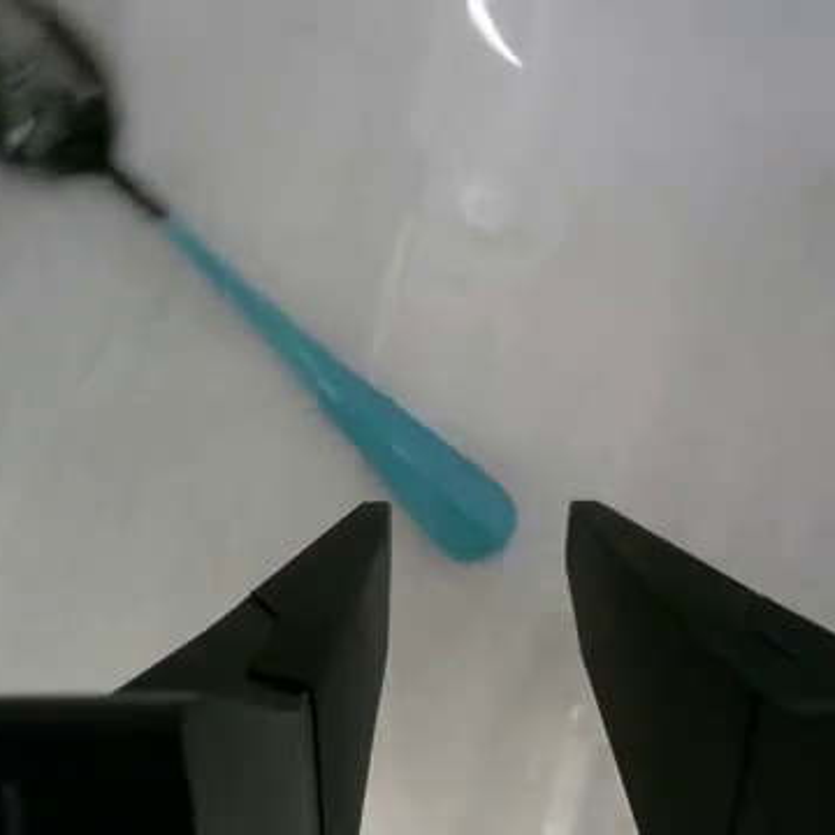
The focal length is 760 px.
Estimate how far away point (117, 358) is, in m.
0.158
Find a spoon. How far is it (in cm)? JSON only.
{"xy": [3, 59], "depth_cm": 15.7}
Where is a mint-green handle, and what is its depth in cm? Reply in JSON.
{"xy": [458, 502], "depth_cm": 15.4}
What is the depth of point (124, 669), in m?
0.150
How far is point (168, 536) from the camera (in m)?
0.153
